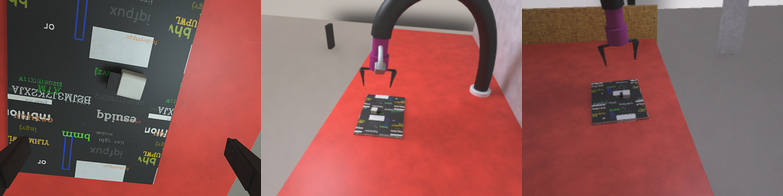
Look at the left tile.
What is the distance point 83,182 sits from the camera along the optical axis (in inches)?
10.59

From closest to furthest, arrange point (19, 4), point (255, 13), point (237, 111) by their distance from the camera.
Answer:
1. point (19, 4)
2. point (255, 13)
3. point (237, 111)

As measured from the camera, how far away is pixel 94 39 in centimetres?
20.0

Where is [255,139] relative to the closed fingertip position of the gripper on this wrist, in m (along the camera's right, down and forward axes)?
(0.149, 0.028, 0.164)

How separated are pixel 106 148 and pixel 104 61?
0.096m

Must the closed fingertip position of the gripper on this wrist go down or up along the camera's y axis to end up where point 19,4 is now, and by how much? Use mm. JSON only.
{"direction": "up", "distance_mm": 99}

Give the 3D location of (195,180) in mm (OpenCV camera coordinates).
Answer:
(82, 104, 281)

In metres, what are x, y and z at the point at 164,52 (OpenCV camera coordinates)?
(0.032, -0.042, 0.209)

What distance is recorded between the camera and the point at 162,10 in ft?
0.641

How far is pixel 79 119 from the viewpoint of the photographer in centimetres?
22.8

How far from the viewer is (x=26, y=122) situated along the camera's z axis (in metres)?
0.224

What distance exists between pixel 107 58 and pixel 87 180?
15.2cm

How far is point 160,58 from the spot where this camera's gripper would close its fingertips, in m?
0.128

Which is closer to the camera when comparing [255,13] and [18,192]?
[255,13]

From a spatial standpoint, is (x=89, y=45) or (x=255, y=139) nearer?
(x=89, y=45)

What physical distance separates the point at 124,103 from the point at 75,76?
55 mm

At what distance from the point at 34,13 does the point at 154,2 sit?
0.336 feet

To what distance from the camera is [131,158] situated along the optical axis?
9.85 inches

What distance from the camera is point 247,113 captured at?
251mm

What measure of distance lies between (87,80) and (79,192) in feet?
0.483

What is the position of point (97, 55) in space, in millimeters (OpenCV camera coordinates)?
(-31, -39, 205)

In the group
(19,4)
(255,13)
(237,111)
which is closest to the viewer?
(19,4)

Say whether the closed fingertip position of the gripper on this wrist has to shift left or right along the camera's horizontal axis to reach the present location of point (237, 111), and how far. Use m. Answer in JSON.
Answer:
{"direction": "right", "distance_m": 0.121}

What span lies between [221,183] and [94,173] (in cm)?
16.2

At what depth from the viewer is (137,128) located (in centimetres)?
23.6

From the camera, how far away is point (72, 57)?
8.05 inches
